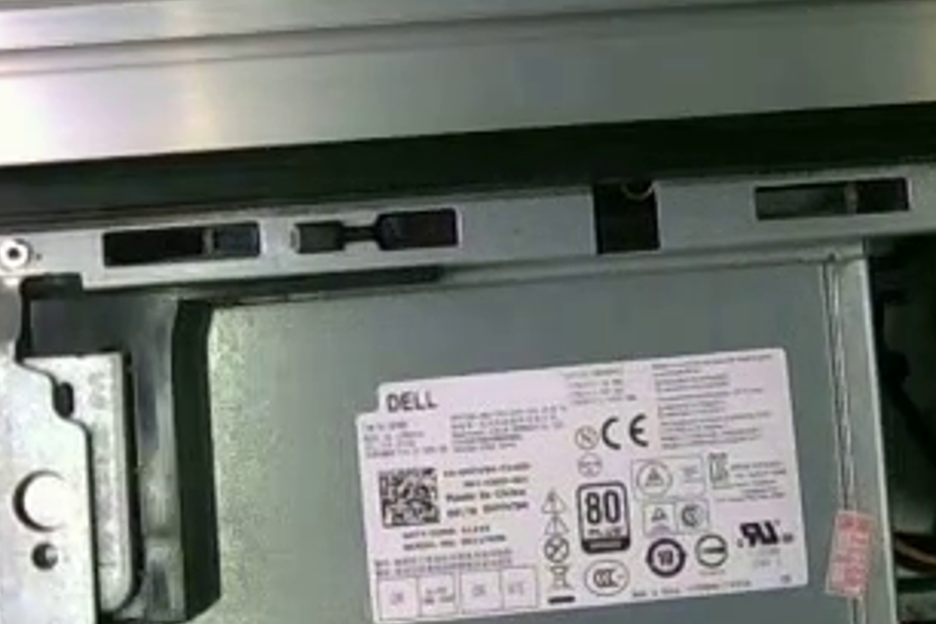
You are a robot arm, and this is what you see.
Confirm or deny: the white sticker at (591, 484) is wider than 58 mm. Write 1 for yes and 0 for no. 0
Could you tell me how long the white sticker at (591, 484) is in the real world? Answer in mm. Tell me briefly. The true length of the white sticker at (591, 484), not its pixel size, is 77 mm.
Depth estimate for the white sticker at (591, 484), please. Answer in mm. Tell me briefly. The white sticker at (591, 484) is at a depth of 215 mm.
